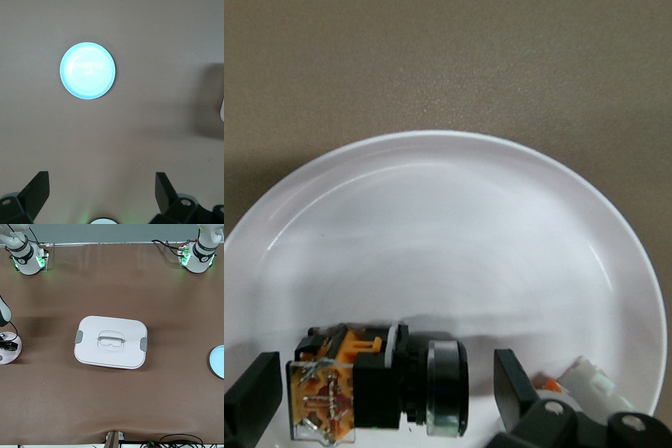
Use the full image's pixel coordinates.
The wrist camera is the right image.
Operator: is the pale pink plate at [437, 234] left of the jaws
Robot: No.
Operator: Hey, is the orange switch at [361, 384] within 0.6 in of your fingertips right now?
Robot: No.
